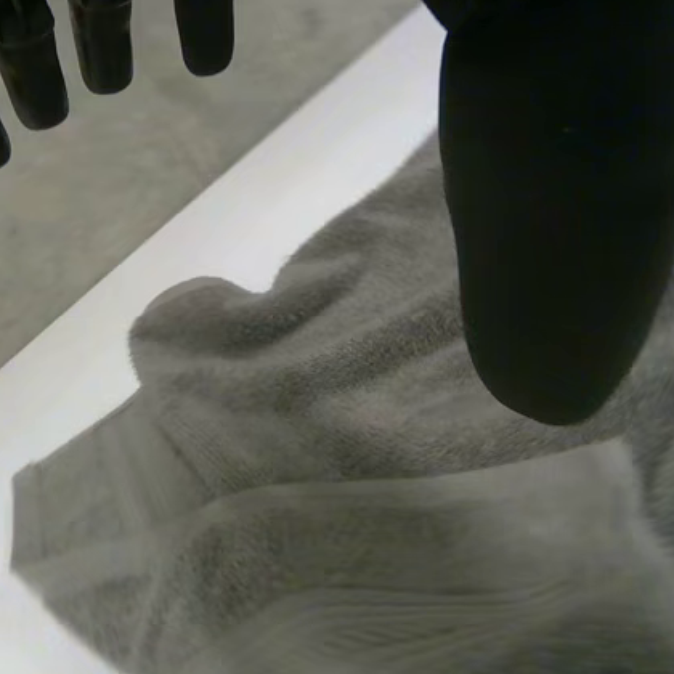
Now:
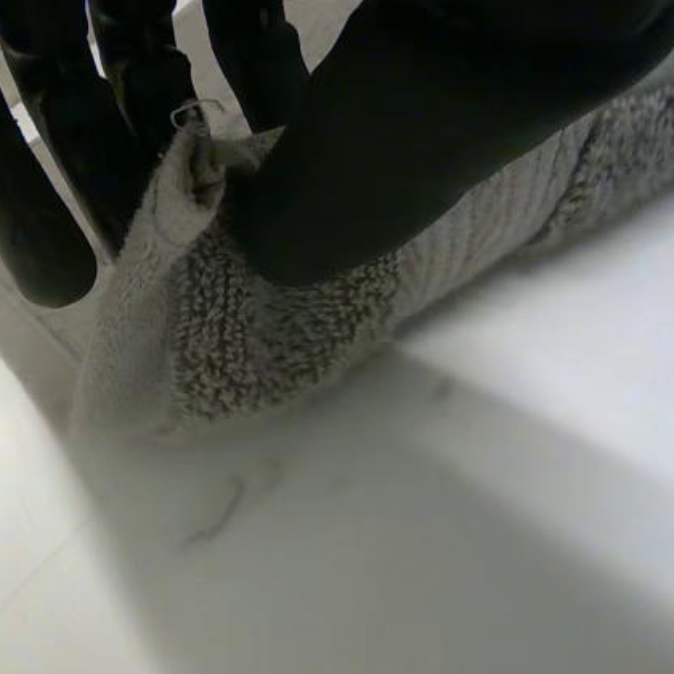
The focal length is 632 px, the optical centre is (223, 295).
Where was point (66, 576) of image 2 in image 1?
out of view
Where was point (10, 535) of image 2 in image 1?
out of view
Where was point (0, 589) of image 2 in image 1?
out of view
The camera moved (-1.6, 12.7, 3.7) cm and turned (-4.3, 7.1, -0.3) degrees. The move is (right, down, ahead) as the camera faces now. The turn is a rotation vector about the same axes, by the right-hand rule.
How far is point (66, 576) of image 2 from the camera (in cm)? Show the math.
In image 1: out of view, so can't triangulate
Estimated depth ≈ 16.6 cm
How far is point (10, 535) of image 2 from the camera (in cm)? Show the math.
In image 1: out of view, so can't triangulate
Estimated depth ≈ 18.7 cm
